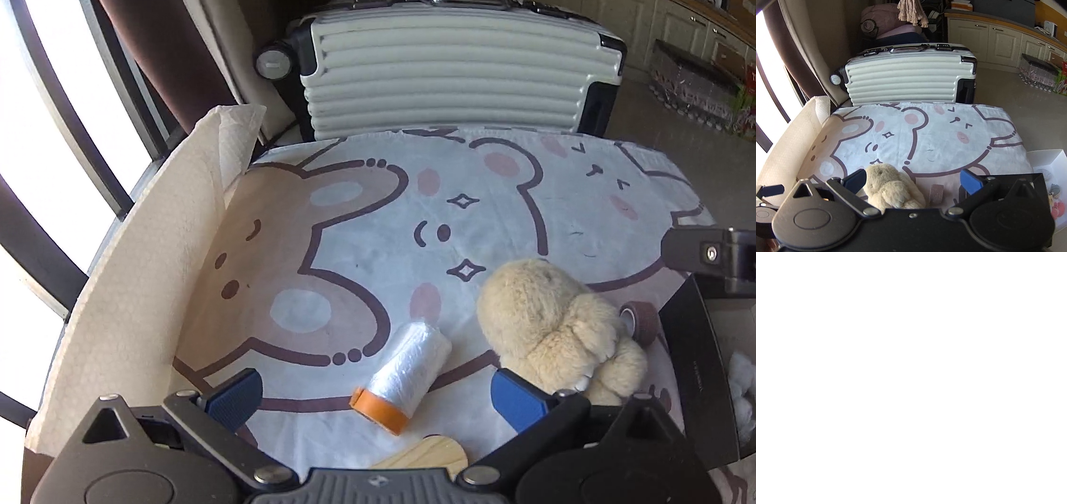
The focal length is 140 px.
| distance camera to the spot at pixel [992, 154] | 27.3 centimetres. |
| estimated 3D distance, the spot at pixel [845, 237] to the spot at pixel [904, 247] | 2.4 centimetres. |
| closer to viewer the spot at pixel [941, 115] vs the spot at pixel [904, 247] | The spot at pixel [904, 247]. |
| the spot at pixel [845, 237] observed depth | 4.2 centimetres. |
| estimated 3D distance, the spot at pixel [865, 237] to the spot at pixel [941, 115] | 35.4 centimetres. |
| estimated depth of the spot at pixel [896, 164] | 30.1 centimetres. |
